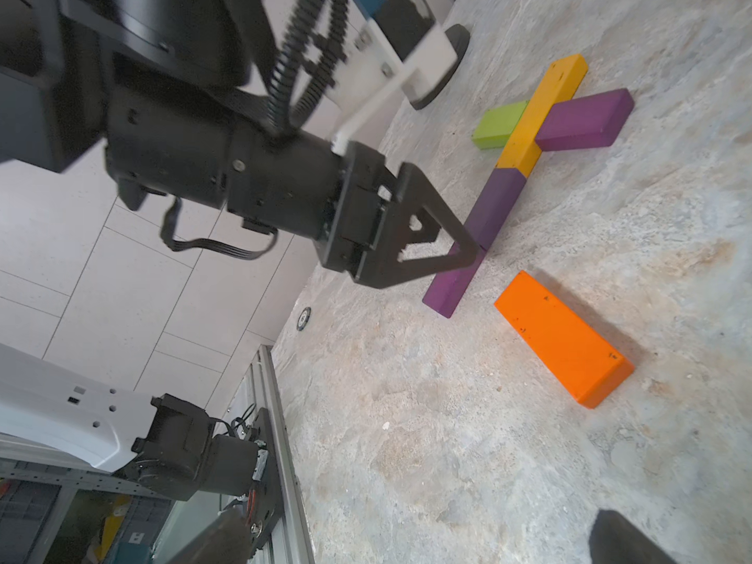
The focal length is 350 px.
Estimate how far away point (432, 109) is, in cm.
50.6
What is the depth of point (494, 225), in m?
0.284
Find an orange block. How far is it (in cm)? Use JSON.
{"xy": [589, 366], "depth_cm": 17.3}
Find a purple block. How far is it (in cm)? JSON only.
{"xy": [582, 122], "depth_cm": 24.0}
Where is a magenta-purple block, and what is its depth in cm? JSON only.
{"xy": [450, 284], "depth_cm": 28.7}
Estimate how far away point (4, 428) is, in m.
0.296
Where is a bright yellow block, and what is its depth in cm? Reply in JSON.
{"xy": [565, 74], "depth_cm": 27.4}
